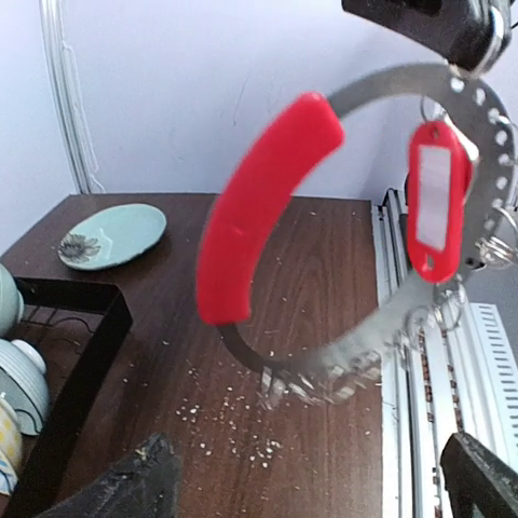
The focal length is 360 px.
With depth held fixed, what translation aligns the gripper with the black tray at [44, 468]?
Options: 9 inches to the left, then 6 inches down | 9 inches to the right, then 6 inches down | 9 inches to the left, then 6 inches up | 9 inches to the right, then 6 inches up
9 inches to the left, then 6 inches down
up/down in my cam frame to face the red-tagged key at [440, 166]
Options: down | up
up
How far ahead of your fingertips is the black tray, counting only the way the gripper faces?
2 inches.
The red-tagged key at [440, 166] is to the right of the end effector, true?
Options: Yes | No
Yes
